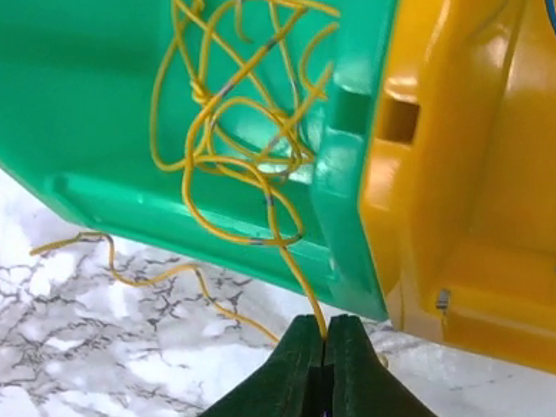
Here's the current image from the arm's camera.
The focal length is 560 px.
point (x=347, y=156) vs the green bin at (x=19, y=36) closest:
point (x=347, y=156)
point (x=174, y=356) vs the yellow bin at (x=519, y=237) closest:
the yellow bin at (x=519, y=237)
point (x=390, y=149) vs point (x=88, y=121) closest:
point (x=390, y=149)
